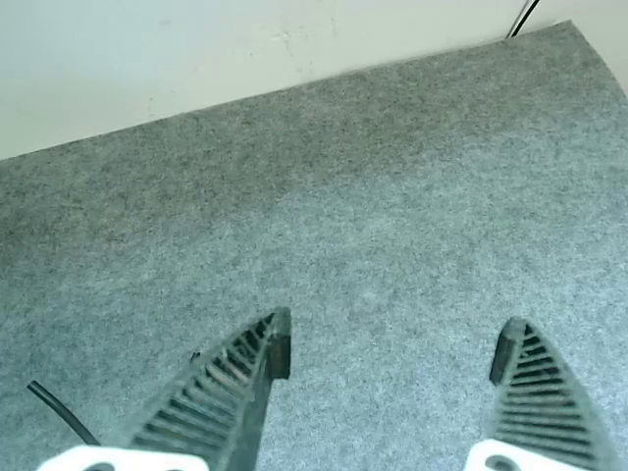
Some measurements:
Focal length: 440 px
Question: please estimate depth for the spot at (319, 273)
Answer: about 0.326 meters

Question: please estimate depth for the pale wall near (245, 48)
Answer: about 0.351 meters

Question: please estimate depth for the spot at (493, 213)
Answer: about 0.352 meters

Question: please estimate depth for the spot at (418, 27)
Answer: about 0.393 meters

Question: please estimate depth for the spot at (450, 406)
Answer: about 0.291 meters

